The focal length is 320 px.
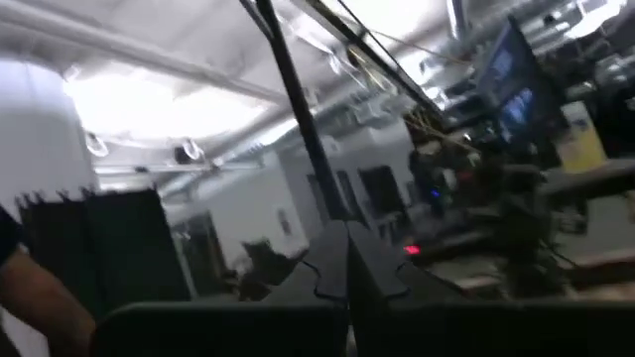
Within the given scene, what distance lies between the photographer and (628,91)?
410.3cm

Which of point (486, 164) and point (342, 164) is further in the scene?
point (342, 164)

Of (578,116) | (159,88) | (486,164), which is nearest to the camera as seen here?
(486,164)

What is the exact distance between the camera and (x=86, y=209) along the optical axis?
81.38 inches

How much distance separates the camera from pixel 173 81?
11.535ft

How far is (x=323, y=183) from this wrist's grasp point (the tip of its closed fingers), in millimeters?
743

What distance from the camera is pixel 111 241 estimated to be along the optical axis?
2091 millimetres

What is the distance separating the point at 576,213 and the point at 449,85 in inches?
182.75

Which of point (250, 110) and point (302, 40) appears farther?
point (250, 110)

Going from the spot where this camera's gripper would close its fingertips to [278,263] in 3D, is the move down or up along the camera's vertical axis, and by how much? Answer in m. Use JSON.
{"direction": "down", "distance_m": 0.218}

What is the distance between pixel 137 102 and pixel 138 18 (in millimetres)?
1144

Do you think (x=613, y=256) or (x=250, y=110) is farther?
(x=250, y=110)

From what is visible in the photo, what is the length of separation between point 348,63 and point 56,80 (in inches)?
131.19

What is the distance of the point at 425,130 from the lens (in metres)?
4.80

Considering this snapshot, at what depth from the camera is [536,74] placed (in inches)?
36.83

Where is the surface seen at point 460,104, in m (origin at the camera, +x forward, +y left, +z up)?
(4.655, -2.122, 1.115)

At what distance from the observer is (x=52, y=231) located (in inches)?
73.23

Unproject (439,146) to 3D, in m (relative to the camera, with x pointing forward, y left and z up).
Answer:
(4.732, -1.830, 0.517)

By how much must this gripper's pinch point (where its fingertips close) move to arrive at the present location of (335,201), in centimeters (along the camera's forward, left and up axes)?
(73.4, -4.5, -3.5)

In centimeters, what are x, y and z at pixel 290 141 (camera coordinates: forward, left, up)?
(502.3, 37.8, 62.4)

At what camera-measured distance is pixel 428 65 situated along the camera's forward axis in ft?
15.44

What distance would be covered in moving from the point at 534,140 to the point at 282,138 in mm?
4191

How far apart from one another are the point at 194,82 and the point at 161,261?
2103mm

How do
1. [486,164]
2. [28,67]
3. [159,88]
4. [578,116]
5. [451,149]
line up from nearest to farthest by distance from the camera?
1. [486,164]
2. [578,116]
3. [28,67]
4. [159,88]
5. [451,149]

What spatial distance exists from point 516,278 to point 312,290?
768 millimetres

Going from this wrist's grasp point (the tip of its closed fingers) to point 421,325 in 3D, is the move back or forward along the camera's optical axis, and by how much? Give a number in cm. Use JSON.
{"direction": "back", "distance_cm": 6.1}

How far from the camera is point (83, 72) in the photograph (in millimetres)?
2952
